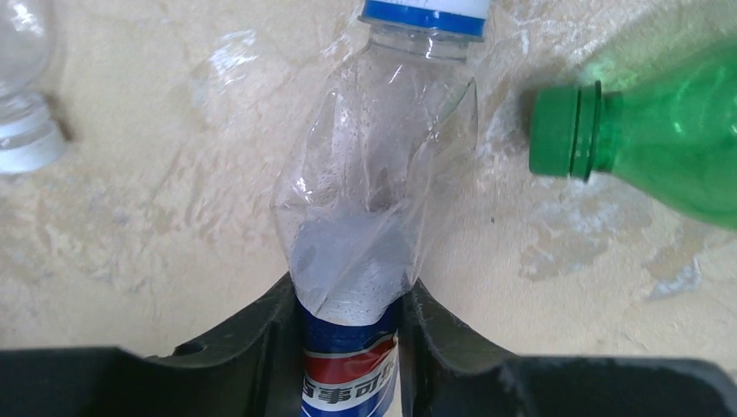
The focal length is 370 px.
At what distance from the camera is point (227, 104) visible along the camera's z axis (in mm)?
159

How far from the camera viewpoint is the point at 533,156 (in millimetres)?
119

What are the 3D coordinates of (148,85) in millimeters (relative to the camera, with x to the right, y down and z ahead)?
(-99, -55, 161)

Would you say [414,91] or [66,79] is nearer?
[414,91]

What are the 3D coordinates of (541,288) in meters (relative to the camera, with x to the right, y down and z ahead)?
(0.080, 0.037, 0.177)

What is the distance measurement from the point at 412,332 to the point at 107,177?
0.625 ft

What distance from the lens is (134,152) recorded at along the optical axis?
0.595 feet

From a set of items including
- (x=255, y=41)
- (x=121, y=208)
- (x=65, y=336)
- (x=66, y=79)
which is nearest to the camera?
(x=255, y=41)

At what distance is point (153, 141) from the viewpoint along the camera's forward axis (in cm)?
17.6

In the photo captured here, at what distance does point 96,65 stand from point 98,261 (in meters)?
0.128

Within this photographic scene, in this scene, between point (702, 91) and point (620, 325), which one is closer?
point (702, 91)

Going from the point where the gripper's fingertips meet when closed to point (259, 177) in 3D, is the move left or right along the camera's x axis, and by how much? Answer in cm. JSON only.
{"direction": "left", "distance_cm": 4.6}

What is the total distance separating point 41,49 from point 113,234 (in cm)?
9.9

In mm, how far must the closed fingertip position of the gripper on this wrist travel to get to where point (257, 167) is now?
68

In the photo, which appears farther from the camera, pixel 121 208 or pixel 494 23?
pixel 121 208

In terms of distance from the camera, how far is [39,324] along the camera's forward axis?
284 millimetres

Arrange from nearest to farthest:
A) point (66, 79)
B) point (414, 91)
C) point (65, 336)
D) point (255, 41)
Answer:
point (414, 91)
point (255, 41)
point (66, 79)
point (65, 336)

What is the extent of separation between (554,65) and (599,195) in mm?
56

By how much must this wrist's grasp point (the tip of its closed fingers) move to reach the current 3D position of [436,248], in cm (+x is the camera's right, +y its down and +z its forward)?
(3.7, -0.7, 2.8)

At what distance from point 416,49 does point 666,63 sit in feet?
0.276

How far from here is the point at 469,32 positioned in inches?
3.75

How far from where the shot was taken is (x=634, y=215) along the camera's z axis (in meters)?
0.150

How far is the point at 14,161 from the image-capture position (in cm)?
16.3

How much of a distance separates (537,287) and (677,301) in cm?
6.0

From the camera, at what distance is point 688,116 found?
0.389ft

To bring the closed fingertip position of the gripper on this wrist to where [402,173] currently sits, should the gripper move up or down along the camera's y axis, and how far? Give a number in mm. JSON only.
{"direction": "up", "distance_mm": 36}

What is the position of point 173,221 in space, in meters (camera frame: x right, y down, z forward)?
(-0.108, 0.005, 0.200)
